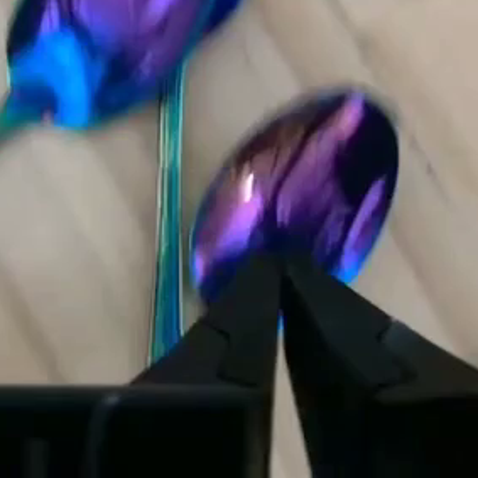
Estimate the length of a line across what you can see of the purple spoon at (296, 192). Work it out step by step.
True size ≈ 4.9 cm
Endpoints: (198, 209), (397, 176)
Size in pixels = sqrt((397 - 198)^2 + (209 - 176)^2) = 202 px
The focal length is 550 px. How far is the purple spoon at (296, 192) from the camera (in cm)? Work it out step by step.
Depth = focal length * true size / size in pixels = 550 * 4.9 / 202 = 13.3 cm
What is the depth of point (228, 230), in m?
0.127
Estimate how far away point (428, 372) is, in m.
0.060
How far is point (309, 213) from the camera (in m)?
0.125
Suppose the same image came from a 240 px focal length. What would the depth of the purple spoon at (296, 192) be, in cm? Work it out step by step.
Depth = focal length * true size / size in pixels = 240 * 4.9 / 202 = 5.8 cm
